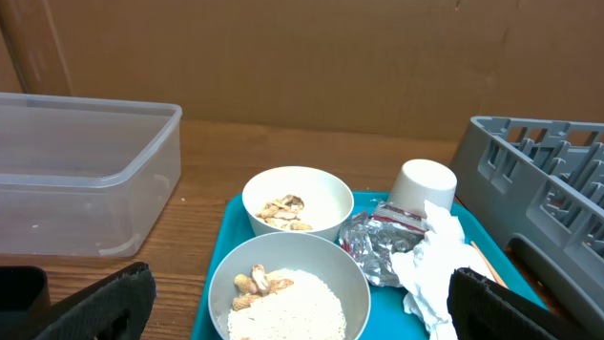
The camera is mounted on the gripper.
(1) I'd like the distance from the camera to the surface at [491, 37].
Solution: 52.9 cm.
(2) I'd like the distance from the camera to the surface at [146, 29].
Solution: 52.9 cm.
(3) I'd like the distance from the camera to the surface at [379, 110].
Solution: 59.6 cm.
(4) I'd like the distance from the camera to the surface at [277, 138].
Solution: 57.0 cm.
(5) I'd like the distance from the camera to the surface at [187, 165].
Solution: 46.2 cm.
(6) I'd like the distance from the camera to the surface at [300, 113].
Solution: 60.1 cm.
